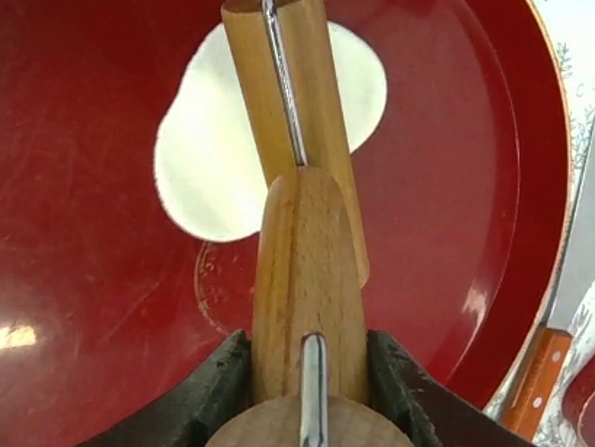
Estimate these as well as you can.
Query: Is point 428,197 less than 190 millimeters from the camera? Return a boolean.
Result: False
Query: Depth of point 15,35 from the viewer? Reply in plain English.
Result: From the lens, point 15,35 is about 203 millimeters away.
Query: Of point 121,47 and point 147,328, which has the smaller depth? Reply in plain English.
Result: Looking at point 121,47 and point 147,328, what sits nearer the lens is point 121,47.
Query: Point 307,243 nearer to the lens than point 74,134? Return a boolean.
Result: True
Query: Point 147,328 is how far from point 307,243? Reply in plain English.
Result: The actual distance between point 307,243 and point 147,328 is close to 139 millimeters.
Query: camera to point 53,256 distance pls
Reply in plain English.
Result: Looking through the camera, point 53,256 is about 230 millimeters away.
